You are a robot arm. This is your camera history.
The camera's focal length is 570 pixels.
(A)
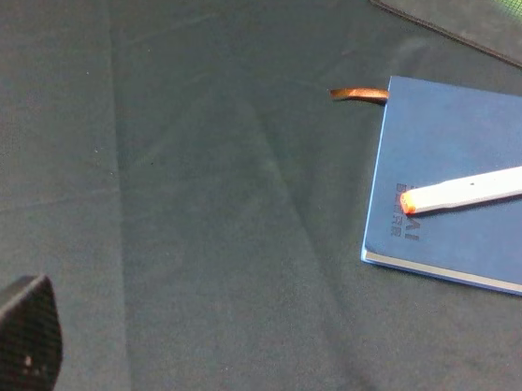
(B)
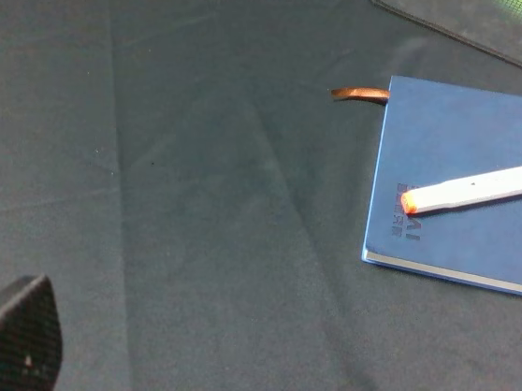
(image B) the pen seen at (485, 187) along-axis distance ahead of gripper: 23.3 cm.
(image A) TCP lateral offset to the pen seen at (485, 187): Right by 13.7 cm.
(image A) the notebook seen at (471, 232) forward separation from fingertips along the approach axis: 21.8 cm.
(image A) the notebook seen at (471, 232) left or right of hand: Right.
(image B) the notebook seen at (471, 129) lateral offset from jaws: Right by 14.2 cm.
